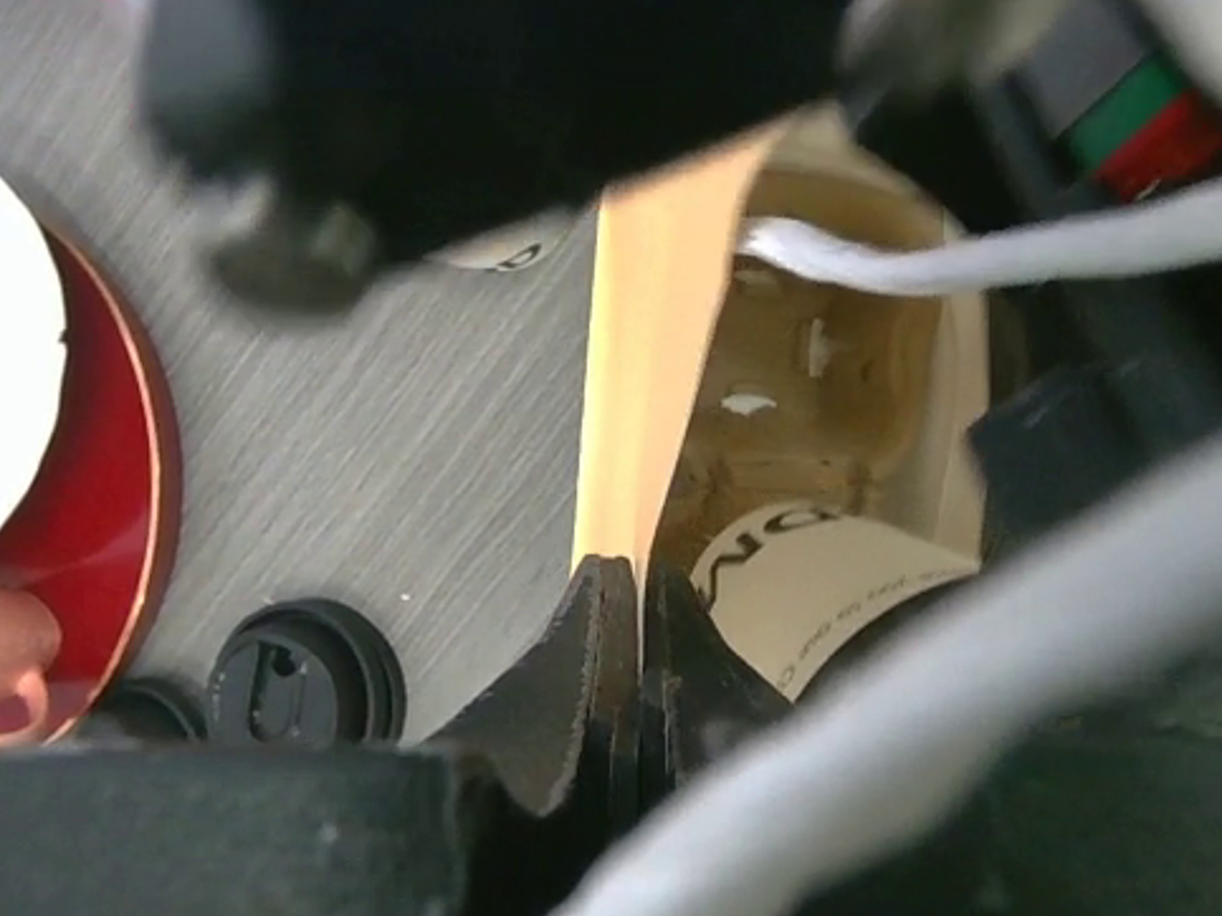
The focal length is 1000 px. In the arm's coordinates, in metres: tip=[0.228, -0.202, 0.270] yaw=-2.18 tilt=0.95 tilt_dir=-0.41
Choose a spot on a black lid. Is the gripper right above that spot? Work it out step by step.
Black lid: at (309, 674)
Spot straight below the gripper: (740, 550)
Gap right in the picture ~ -0.204 m
Gap up in the picture ~ -0.061 m
Picture right, in the arm's axes = (cos(yaw), sin(yaw)) = (cos(-2.18), sin(-2.18)) = (-0.572, -0.820)
Picture up, in the arm's axes = (-sin(yaw), cos(yaw)) = (0.820, -0.572)
Move = gap right * picture right + gap up * picture up = -0.204 * (-0.572, -0.820) + (-0.061) * (0.820, -0.572) = (0.067, 0.202) m
Goal = tip + move = (0.228, -0.202) + (0.067, 0.202) = (0.295, 0.000) m
Distance to move = sqrt(0.067**2 + 0.202**2) = 0.213 m
Lined up (within 0.02 m)? 0.213 >= 0.02, so no
